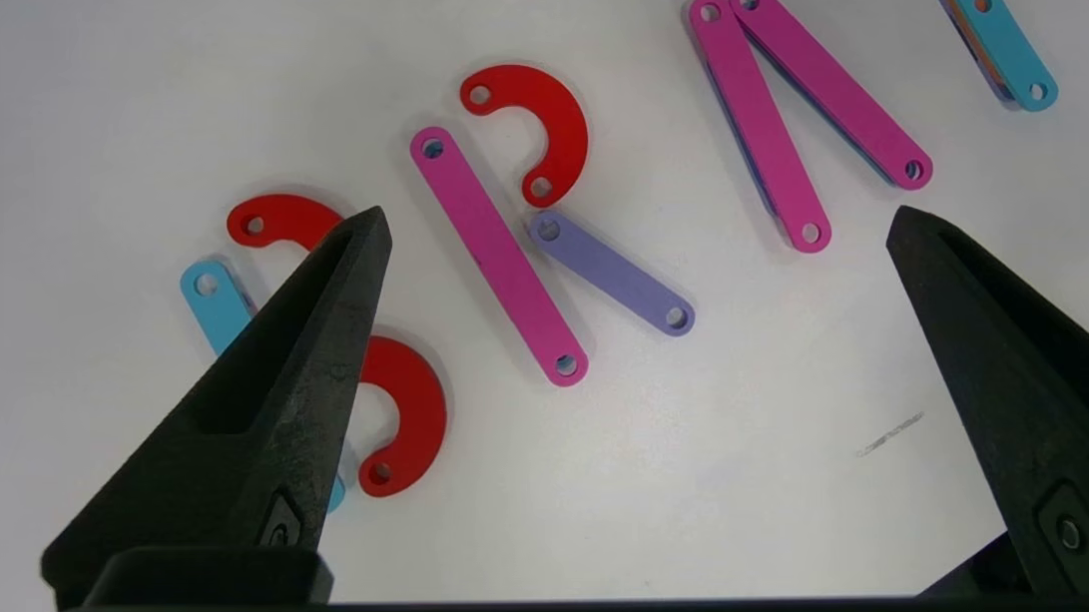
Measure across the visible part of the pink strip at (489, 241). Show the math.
Real span ≈ 13.1 cm
Opposite edges: (421, 131), (575, 382)
Span in pixels = √((575 − 421)² + (382 − 131)²) = 294 px
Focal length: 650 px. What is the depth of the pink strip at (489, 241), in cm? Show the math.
Depth = focal length × real span ÷ span in pixels = 650 × 13.1 ÷ 294 = 29.0 cm
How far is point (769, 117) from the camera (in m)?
0.30
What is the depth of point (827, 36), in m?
0.31
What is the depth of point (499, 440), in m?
0.29
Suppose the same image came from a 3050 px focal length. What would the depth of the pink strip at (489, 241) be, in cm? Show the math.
Depth = focal length × real span ÷ span in pixels = 3050 × 13.1 ÷ 294 = 135.9 cm
